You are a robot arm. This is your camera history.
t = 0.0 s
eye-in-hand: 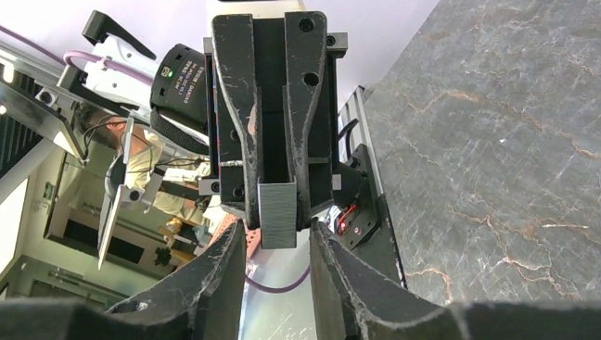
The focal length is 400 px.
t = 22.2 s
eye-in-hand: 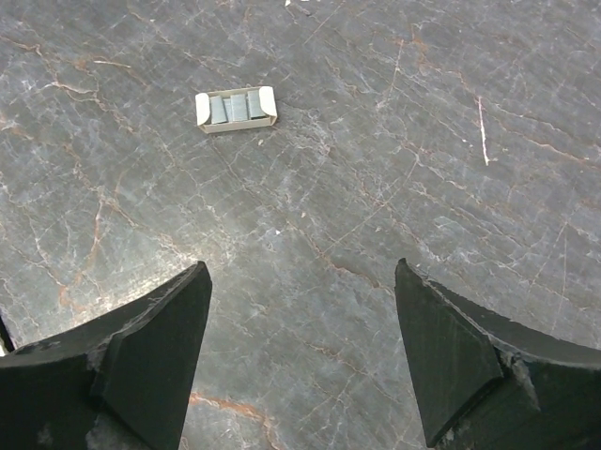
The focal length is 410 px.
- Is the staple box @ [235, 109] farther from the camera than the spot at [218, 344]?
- Yes
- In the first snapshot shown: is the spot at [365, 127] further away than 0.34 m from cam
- Yes
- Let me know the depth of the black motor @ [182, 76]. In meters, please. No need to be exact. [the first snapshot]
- 0.28 m
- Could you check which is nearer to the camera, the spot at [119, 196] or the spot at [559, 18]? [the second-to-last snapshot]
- The spot at [559, 18]
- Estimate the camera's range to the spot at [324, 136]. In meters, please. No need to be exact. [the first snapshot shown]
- 0.21 m
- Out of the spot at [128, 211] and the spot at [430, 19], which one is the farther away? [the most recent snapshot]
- The spot at [430, 19]
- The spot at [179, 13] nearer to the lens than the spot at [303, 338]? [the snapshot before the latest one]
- No
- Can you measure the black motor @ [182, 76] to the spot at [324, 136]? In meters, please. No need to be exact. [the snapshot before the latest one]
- 0.13 m
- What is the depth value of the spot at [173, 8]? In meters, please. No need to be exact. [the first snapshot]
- 0.74 m
